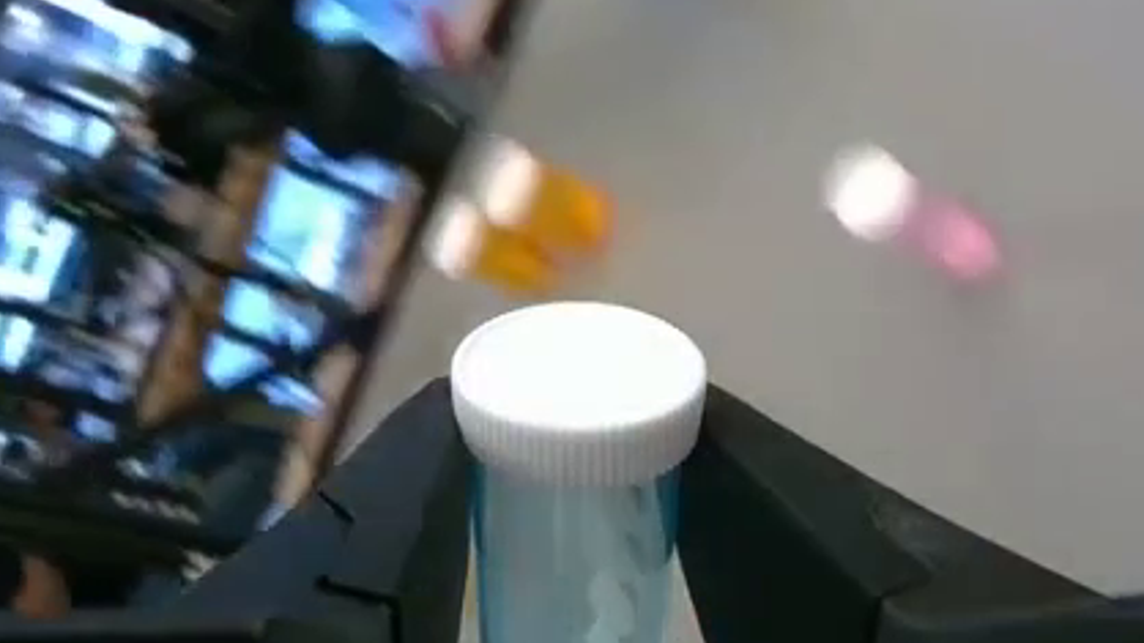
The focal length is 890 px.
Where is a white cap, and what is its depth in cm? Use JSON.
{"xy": [578, 395], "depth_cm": 8.9}
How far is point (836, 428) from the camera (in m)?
0.35
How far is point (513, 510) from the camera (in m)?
0.09
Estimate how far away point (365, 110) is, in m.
0.70
